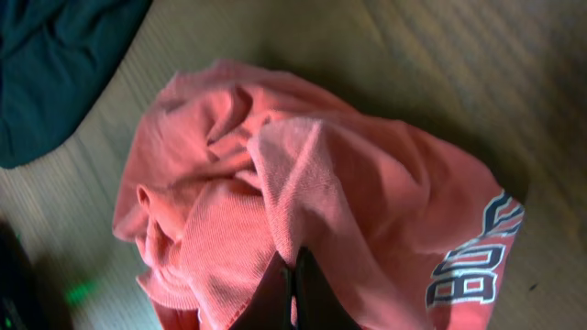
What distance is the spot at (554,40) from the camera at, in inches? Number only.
7.3

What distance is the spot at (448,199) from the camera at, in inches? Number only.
5.9

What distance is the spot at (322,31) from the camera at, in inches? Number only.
8.8

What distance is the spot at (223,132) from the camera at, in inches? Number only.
6.4

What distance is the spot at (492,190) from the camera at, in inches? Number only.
6.1

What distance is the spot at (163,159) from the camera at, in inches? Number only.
6.8

